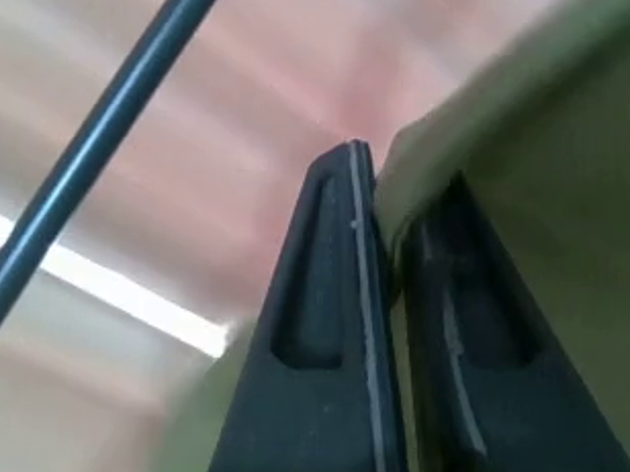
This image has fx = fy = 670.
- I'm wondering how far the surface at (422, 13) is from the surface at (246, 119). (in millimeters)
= 229
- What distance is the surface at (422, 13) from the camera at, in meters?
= 0.723
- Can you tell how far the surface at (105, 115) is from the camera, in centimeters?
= 33.6
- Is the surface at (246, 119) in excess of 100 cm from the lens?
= No
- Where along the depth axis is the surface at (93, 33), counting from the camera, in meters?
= 0.602
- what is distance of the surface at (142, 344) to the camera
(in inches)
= 27.9
